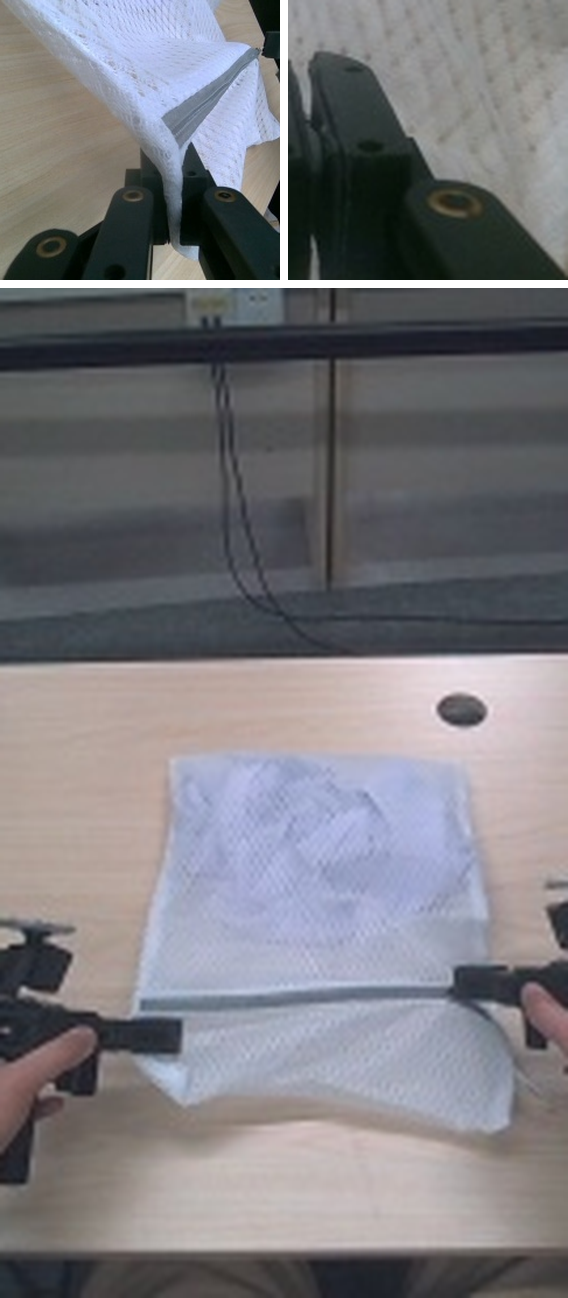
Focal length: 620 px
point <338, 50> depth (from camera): 17 cm
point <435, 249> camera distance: 7 cm
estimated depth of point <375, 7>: 16 cm
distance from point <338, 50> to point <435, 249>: 11 cm
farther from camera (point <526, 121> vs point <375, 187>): point <526, 121>
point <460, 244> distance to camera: 7 cm
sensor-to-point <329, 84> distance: 9 cm
